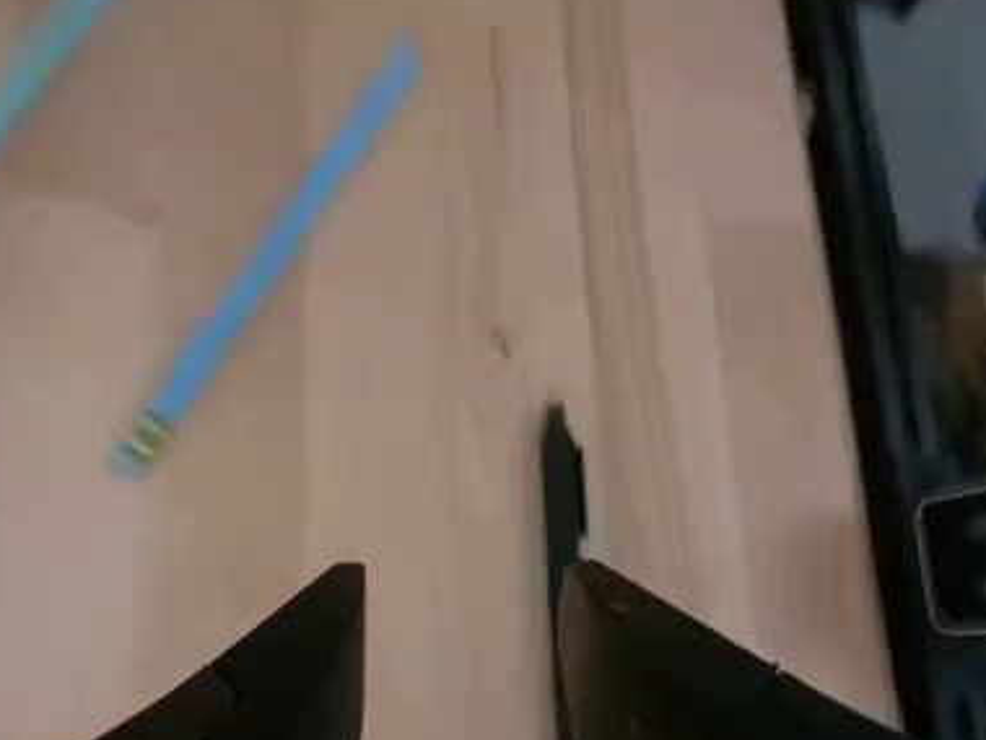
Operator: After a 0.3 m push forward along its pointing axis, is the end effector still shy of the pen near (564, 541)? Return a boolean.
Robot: false
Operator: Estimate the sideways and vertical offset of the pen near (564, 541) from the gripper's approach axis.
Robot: right by 4.3 cm, down by 5.5 cm
